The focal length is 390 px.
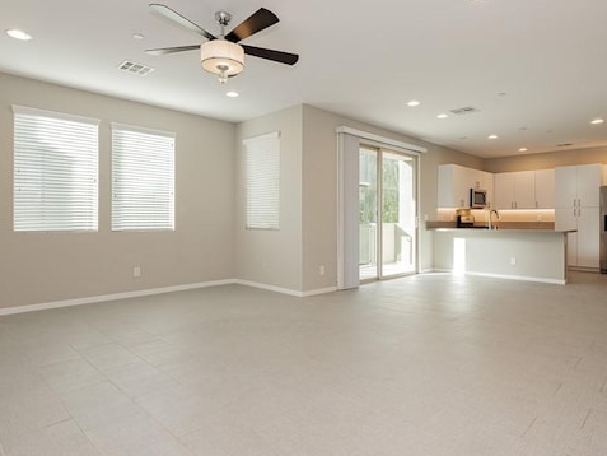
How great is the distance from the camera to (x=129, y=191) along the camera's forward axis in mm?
5885

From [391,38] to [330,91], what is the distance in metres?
1.63

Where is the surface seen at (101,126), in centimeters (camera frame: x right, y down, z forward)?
(-284, -143, 558)

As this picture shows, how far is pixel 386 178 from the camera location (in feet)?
24.8

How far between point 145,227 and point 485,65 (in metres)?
5.12

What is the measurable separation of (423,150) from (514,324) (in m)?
4.76

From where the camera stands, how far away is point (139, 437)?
208cm

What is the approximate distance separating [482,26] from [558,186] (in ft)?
22.8

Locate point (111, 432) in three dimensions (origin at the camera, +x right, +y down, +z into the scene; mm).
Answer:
(-1034, 1105, 2142)

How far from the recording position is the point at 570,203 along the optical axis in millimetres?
8445

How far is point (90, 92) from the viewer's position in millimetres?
5455

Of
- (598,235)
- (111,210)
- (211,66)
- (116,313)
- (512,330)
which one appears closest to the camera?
(211,66)

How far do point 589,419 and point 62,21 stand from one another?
4.88m

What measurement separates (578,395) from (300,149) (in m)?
4.43

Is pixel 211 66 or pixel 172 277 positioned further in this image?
pixel 172 277

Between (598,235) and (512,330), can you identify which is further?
(598,235)

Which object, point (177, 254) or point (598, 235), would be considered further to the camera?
point (598, 235)

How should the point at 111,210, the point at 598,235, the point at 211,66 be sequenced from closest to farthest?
the point at 211,66 → the point at 111,210 → the point at 598,235

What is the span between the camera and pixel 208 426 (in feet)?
7.12

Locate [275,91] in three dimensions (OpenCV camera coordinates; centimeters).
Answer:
(-37, -183, 520)

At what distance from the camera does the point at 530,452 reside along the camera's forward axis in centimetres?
183

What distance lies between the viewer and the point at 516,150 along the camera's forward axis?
9236 millimetres

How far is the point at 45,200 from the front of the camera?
5135 mm
